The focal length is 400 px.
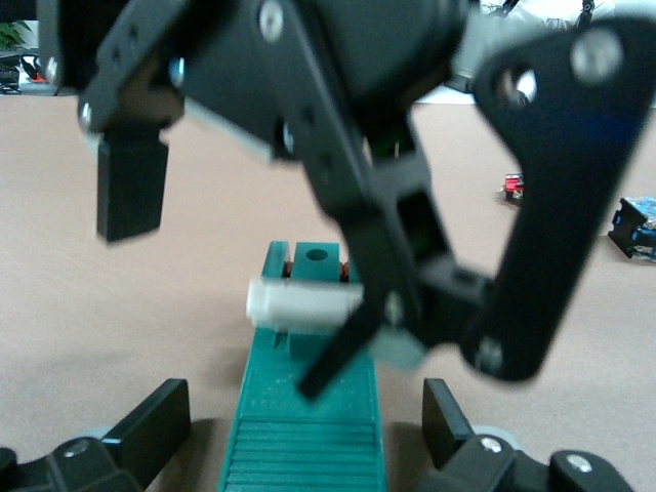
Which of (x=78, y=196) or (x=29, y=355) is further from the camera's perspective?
(x=78, y=196)

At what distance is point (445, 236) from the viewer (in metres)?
0.103

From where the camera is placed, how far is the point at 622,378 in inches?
6.68

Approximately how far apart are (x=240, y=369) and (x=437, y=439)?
83mm

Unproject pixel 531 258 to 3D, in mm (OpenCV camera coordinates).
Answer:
(38, 2, 74)

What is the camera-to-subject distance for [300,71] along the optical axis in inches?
3.17

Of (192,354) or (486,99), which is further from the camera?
(192,354)

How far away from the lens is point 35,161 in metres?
0.372

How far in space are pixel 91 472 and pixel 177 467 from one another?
0.133 ft

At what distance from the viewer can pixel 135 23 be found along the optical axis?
0.327 feet

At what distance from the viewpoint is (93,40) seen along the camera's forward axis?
0.405ft

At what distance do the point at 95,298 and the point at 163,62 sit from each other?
146 millimetres

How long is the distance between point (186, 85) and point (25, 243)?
0.693ft

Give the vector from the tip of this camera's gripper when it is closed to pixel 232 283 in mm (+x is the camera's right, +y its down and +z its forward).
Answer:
(-44, -44, 55)

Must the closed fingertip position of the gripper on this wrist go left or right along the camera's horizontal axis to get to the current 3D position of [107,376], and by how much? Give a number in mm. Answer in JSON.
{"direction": "left", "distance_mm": 82}

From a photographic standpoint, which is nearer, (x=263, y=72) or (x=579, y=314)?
(x=263, y=72)

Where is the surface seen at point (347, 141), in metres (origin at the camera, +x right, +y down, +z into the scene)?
(0.003, -0.022, 0.080)

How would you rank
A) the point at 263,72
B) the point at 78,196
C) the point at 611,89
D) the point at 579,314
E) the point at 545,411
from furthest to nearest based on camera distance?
the point at 78,196, the point at 579,314, the point at 545,411, the point at 263,72, the point at 611,89

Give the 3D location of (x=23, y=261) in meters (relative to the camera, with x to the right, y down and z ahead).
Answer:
(-0.180, 0.007, 0.230)

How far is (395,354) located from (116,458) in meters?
0.078

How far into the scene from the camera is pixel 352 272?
151 millimetres

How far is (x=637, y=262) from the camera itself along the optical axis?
25.1 cm

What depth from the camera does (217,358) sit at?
0.172 meters

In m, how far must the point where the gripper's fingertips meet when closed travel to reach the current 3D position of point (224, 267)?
0.100

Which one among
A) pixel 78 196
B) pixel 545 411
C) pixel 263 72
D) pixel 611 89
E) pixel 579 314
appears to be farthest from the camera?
pixel 78 196

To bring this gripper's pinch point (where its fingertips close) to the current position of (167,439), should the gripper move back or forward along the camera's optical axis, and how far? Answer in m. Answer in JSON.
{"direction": "back", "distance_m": 0.033}

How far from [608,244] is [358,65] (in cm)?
26.7
